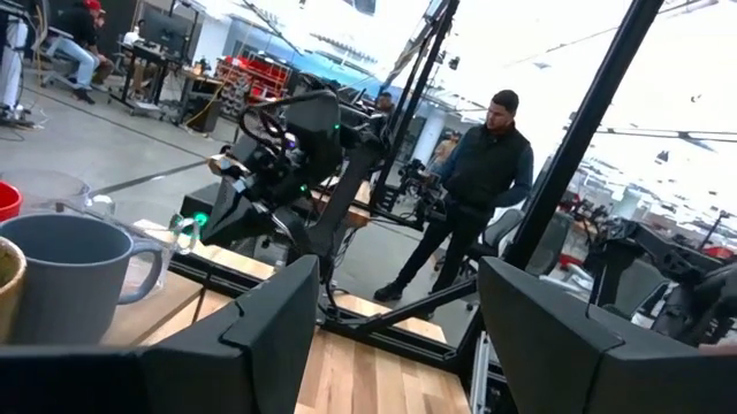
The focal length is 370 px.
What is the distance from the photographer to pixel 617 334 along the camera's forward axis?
2.49 inches

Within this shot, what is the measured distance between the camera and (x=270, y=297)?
76 millimetres

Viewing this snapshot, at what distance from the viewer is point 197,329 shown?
63 mm

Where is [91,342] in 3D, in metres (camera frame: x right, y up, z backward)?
(-0.233, -0.110, -0.308)

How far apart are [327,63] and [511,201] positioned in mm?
3266

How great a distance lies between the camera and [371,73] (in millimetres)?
4829

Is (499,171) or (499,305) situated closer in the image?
(499,305)

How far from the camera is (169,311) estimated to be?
1.309ft

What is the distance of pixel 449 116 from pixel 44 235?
15.082 feet

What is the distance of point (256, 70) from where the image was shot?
16.197ft

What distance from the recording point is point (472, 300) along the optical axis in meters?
0.752

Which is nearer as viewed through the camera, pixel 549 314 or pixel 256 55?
pixel 549 314

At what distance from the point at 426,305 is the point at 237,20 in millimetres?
5200

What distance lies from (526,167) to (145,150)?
12.063ft

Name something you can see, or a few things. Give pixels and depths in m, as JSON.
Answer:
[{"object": "person", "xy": [484, 197], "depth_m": 2.730}]

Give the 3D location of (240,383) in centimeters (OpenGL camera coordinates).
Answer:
(-1.9, -2.6, -5.5)

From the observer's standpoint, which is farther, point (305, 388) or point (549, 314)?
point (305, 388)

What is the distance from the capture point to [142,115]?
498.6 centimetres
